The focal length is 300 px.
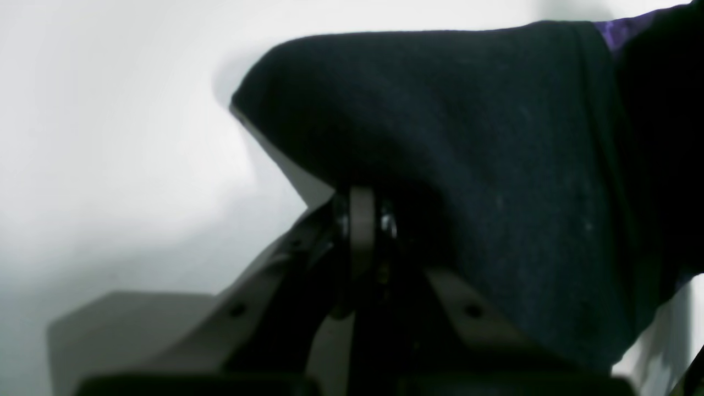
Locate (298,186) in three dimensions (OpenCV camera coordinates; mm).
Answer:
(-23, -6, 115)

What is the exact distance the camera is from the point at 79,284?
92mm

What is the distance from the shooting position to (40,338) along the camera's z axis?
0.289 feet

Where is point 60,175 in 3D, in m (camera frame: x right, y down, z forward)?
(-0.092, -0.008, 0.091)

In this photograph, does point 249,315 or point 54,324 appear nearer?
point 249,315

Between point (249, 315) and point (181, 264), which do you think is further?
point (181, 264)

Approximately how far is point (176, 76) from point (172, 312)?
8.1 cm

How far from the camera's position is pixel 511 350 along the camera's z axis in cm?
5.3

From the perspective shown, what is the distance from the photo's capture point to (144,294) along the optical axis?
9.8 centimetres

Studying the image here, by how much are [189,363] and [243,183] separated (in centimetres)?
6.9

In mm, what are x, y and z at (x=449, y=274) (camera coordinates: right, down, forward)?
(23, 18, 75)

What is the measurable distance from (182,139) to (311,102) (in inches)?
1.81

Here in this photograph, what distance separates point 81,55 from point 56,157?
0.03 meters

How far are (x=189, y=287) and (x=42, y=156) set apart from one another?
2.33 inches

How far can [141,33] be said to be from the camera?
0.10 meters

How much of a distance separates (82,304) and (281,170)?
7.5cm

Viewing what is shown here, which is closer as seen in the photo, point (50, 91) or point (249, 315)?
point (249, 315)

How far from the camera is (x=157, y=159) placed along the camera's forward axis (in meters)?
0.10

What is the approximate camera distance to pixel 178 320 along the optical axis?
0.10m

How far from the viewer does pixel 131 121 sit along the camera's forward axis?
0.319 feet

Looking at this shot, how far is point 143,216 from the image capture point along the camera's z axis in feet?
0.32
